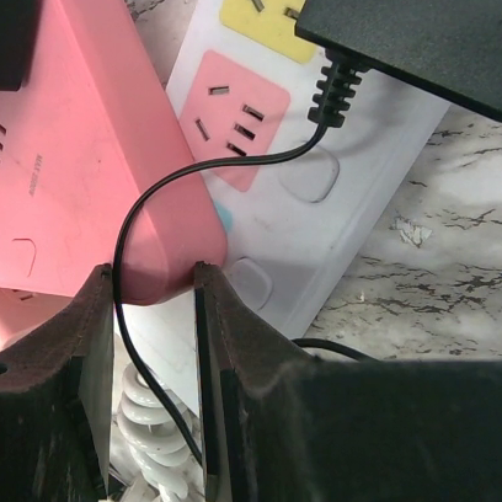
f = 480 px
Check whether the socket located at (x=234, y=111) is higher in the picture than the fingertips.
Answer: Yes
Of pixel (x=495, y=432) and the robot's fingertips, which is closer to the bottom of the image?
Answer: Pixel (x=495, y=432)
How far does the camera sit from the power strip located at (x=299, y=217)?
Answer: 0.136 metres
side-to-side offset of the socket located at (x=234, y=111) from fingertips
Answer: 0.019 metres right
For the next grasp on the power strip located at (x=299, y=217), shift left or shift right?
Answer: Right
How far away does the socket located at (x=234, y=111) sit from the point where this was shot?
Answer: 0.137 metres
